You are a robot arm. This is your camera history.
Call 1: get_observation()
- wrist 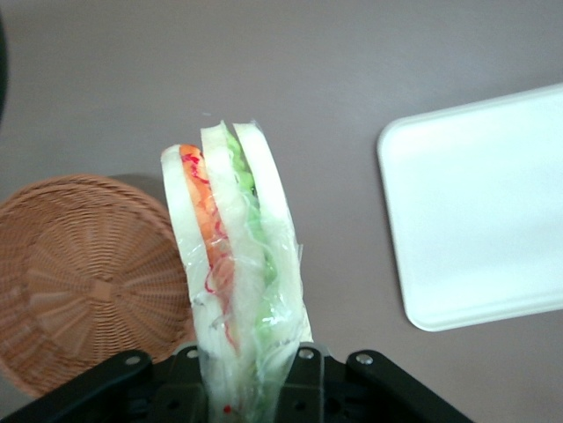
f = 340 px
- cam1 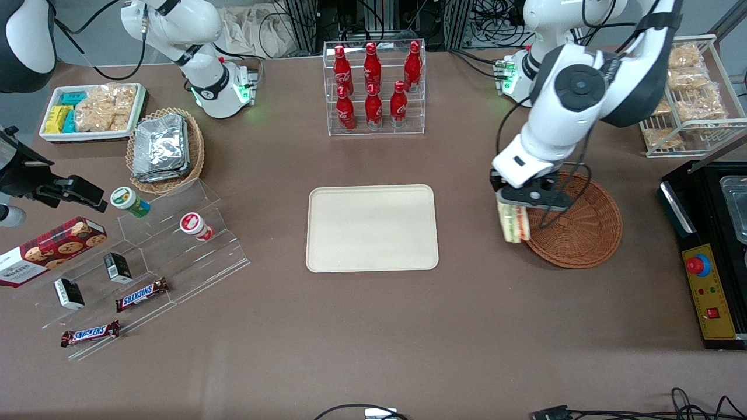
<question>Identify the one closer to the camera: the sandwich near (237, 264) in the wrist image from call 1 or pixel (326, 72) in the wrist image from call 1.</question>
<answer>The sandwich near (237, 264) in the wrist image from call 1</answer>
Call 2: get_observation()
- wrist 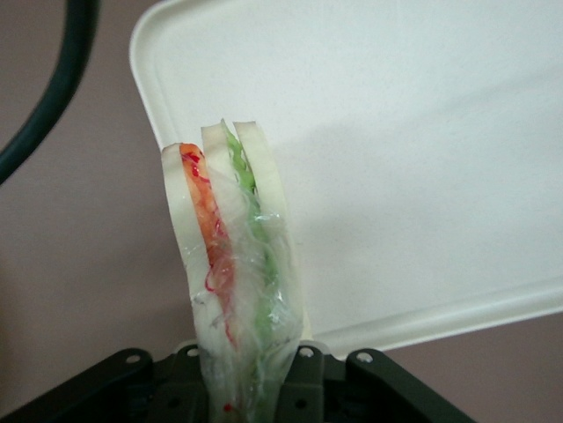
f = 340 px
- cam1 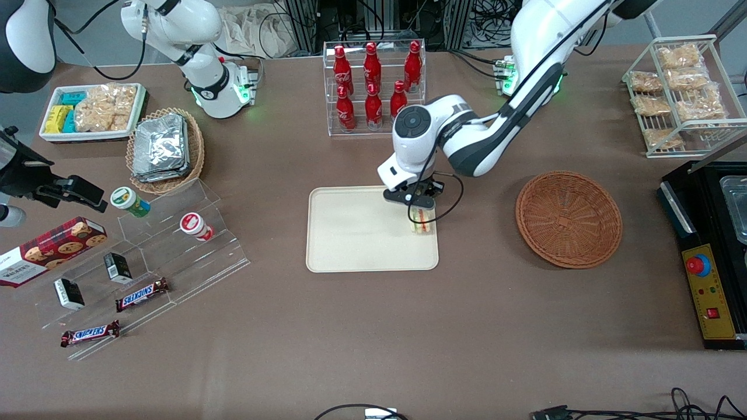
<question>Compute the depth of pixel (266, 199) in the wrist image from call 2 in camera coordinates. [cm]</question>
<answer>14.4 centimeters</answer>
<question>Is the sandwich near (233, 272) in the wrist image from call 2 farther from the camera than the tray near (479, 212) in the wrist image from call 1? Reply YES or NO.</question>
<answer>NO</answer>
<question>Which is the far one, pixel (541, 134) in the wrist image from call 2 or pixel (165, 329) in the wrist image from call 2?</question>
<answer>Pixel (165, 329) in the wrist image from call 2</answer>
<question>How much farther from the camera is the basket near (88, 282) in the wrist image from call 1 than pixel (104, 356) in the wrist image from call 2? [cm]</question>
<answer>14.7 centimeters</answer>
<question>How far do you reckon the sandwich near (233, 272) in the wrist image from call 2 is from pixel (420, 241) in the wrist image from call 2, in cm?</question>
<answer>15.9 centimeters</answer>
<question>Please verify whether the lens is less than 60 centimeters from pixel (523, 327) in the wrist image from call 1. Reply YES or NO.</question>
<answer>YES</answer>
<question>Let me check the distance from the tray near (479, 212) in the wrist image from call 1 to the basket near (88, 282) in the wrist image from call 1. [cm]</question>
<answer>49.6 centimeters</answer>
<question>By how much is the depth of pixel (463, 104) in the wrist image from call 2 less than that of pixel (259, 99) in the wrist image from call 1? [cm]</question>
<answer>18.9 centimeters</answer>
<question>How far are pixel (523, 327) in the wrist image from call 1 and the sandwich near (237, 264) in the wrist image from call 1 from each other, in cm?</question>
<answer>46.4 centimeters</answer>
